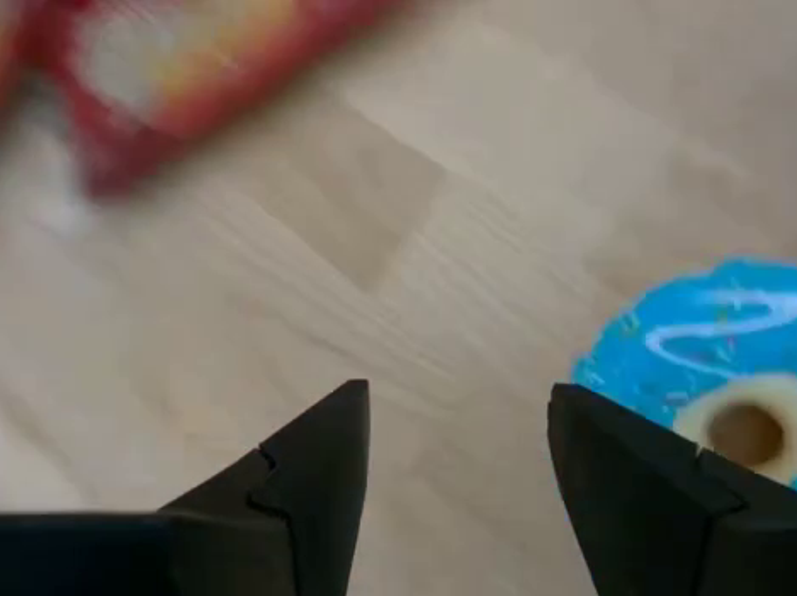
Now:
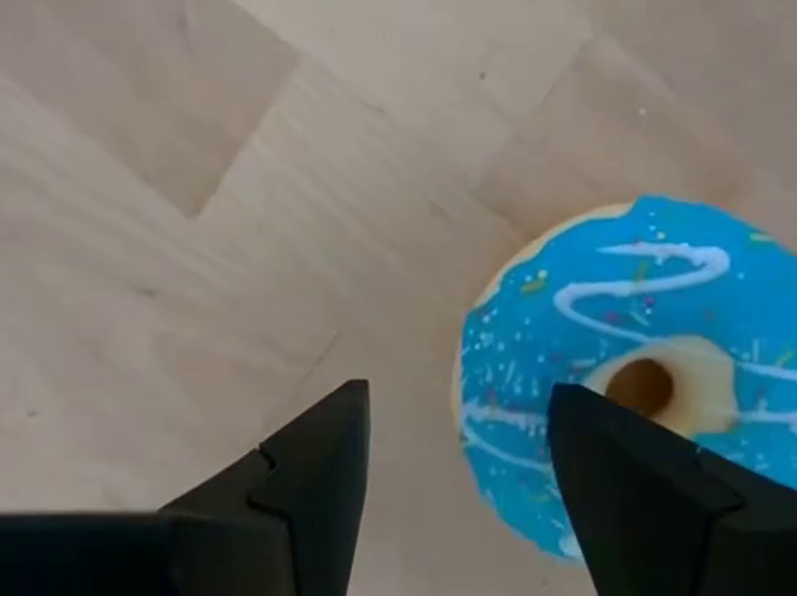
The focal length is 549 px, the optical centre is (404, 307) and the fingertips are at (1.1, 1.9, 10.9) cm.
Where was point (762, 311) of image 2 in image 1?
out of view
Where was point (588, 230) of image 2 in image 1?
[676, 286]
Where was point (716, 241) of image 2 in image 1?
[791, 288]
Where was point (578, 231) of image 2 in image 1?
[668, 288]
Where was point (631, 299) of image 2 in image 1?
[714, 340]
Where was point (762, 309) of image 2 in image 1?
out of view
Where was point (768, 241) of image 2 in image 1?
out of view
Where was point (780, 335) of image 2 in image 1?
out of view
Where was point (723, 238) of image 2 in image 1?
out of view
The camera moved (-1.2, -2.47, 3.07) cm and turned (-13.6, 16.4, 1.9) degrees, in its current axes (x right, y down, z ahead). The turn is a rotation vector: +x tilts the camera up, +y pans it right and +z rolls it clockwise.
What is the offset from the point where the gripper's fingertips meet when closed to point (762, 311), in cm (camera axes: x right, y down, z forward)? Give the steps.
Same point in image 1: out of view, so can't triangulate
Depth by eye ≈ 10.8 cm
Right of the camera = (x − centre x) × depth ÷ focal length = (762 − 404) × 10.8 ÷ 549 = 7.0 cm
Down from the camera = (y − centre y) × depth ÷ focal length = (311 − 307) × 10.8 ÷ 549 = 0.1 cm
From the fingertips = (right, down, depth) − fingertips = (7.0, 0.1, 10.8) − (1.1, 1.9, 10.9) = (5.9, -1.8, -0.1) cm
Is that point where the fingertips would close? no
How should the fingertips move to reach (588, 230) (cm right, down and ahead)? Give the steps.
Same point in image 1: (676, 286)
Lens distortion: small
Without the rotation = (676, 286) rotated by (13.6, -16.4, -1.9) degrees = (503, 153)
Disparity in x = 503 − 588 = -85 px
Pixels from centre = 503 − 404 = 99 px
Depth = (focal length × move right − pixels from centre × move ahead) ÷ disparity = (549 × (-1.2) − 99 × 3.07) ÷ (-85) = (-658.8 − 303.93) ÷ (-85) = -962.73 ÷ (-85) = 11.3 cm
Right of the camera = (x − centre x) × depth ÷ focal length = (588 − 404) × 11.3 ÷ 549 = 3.8 cm
Down from the camera = (y − centre y) × depth ÷ focal length = (230 − 307) × 11.3 ÷ 549 = -1.6 cm
From the fingertips = (right, down, depth) − fingertips = (3.8, -1.6, 11.3) − (1.1, 1.9, 10.9) = (2.7, -3.5, 0.4) cm
Is that point where the fingertips would close? no
